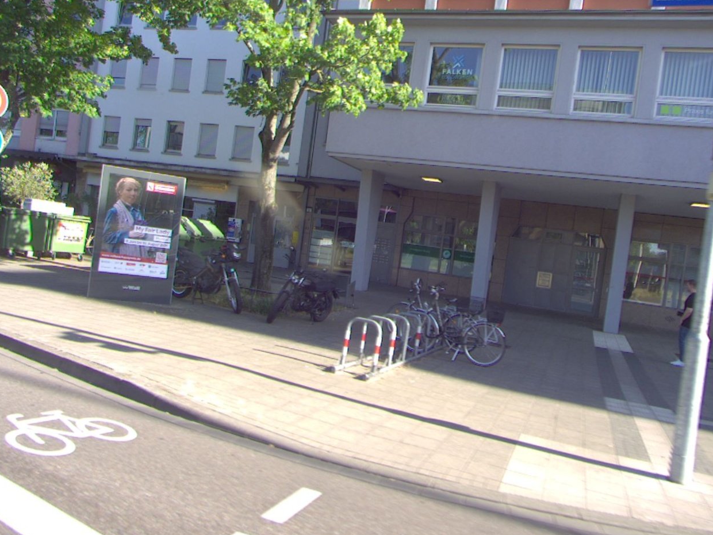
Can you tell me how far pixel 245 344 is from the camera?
8030 millimetres

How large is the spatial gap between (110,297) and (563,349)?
9.40 metres

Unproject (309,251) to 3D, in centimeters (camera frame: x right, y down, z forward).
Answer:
(-205, -68, 2527)

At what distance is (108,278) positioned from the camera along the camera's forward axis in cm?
1059

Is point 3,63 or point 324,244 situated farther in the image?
point 324,244

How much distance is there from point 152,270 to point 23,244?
25.1 ft

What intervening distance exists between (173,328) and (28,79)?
12674 mm

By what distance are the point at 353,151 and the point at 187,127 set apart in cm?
1377

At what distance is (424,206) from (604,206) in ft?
22.8

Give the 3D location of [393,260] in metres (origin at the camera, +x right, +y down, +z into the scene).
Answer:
(1.57, -0.28, 23.64)

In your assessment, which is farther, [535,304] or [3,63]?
[535,304]

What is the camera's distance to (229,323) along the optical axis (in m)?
9.86

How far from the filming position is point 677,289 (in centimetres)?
2041

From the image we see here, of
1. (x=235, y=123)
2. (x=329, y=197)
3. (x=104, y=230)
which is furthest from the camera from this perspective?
(x=235, y=123)

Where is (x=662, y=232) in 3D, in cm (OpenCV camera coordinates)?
(1108, -122, 1979)

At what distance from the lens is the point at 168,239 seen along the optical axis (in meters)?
10.8

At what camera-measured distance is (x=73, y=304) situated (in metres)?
9.73

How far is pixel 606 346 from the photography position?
1378 centimetres

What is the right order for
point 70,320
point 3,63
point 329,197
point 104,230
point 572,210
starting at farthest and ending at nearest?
1. point 329,197
2. point 572,210
3. point 3,63
4. point 104,230
5. point 70,320

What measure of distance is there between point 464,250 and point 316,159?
26.5 ft

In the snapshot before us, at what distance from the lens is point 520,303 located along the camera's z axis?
21545 mm

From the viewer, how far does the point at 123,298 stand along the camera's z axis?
10660 millimetres
